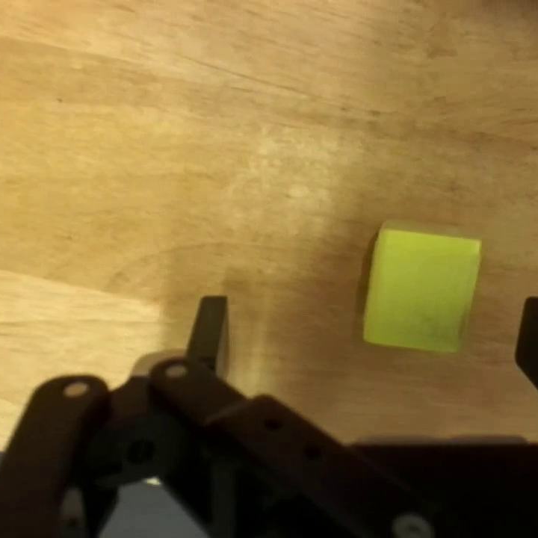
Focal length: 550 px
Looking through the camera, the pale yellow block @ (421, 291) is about 6.1 inches away.
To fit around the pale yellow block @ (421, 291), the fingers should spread 1.2 inches.
